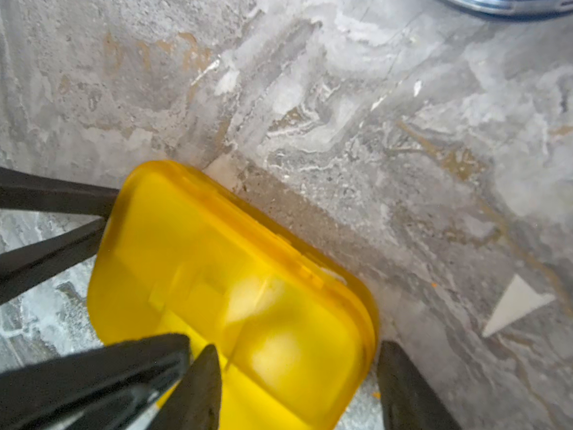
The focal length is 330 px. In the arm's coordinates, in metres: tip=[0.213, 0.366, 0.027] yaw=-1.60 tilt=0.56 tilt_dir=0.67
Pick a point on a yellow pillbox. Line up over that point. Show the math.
Yellow pillbox: pixel (241, 293)
Going straight down, the gripper lands at: (307, 363)
Error right in the picture: about -0.021 m
Error up in the picture: about 0.016 m
Picture right, in the arm's axes = (cos(yaw), sin(yaw)) = (cos(-1.60), sin(-1.60)) = (-0.029, -1.000)
Picture up, in the arm's axes = (-sin(yaw), cos(yaw)) = (1.000, -0.029)
Move = error right * picture right + error up * picture up = -0.021 * (-0.029, -1.000) + 0.016 * (1.000, -0.029) = (0.017, 0.021) m
Goal = tip + move = (0.213, 0.366) + (0.017, 0.021) = (0.230, 0.387) m
Distance to move = sqrt(0.017^2 + 0.021^2) = 0.027 m
Already lined up (within 0.02 m)? 0.027 >= 0.02, so no
